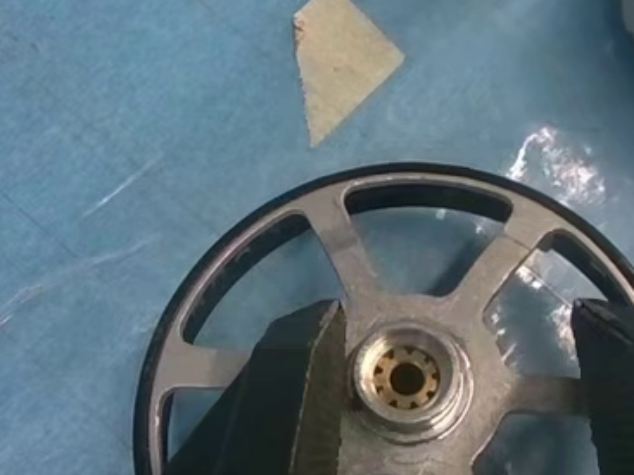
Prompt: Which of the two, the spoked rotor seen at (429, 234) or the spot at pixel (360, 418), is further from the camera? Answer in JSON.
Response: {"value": "spoked rotor seen at (429, 234)"}

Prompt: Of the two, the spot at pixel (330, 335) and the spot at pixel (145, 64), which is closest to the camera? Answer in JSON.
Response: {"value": "spot at pixel (330, 335)"}

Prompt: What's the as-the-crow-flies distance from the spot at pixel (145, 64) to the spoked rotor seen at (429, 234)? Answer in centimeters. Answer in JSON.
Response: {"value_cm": 6.7}

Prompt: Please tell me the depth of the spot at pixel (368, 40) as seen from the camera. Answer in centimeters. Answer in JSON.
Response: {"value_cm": 14.8}

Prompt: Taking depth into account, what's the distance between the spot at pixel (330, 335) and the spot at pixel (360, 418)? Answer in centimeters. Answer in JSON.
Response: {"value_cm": 1.8}

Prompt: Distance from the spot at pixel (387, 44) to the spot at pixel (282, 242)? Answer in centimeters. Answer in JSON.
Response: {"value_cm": 5.0}

